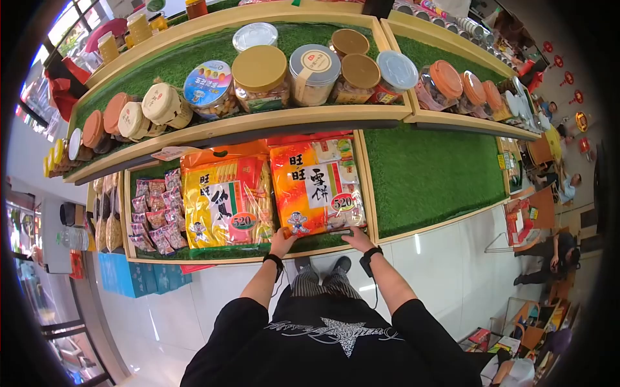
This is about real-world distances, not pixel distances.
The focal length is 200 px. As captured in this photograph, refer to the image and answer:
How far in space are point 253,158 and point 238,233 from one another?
0.291 m

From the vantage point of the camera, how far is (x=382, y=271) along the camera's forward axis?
0.431 meters

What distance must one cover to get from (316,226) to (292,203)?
11.9cm

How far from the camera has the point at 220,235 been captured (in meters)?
0.686

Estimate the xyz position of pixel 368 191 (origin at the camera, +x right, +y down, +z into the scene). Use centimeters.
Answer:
(23.3, 0.8, 74.8)

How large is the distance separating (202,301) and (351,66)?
162.0 centimetres

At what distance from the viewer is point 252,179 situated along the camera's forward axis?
2.354 ft

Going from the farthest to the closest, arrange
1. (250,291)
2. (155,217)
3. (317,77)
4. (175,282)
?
(175,282) → (155,217) → (250,291) → (317,77)

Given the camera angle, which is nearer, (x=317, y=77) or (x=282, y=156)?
(x=317, y=77)

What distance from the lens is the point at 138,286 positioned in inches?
25.68

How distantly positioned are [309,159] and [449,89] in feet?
1.699

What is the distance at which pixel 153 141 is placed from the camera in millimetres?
332

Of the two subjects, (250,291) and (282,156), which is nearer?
(250,291)

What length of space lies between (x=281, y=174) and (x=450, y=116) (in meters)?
0.592

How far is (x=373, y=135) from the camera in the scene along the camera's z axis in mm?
808

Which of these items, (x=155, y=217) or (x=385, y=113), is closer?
(x=385, y=113)

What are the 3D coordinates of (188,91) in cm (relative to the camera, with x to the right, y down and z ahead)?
(-22.6, -18.4, 28.9)

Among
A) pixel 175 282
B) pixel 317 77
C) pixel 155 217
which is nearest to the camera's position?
pixel 317 77

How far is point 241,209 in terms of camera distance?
700mm

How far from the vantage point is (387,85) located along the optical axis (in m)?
0.320

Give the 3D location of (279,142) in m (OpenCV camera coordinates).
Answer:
(-0.108, -0.180, 0.739)

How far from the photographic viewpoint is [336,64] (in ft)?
0.899

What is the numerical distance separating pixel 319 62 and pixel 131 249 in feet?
3.580
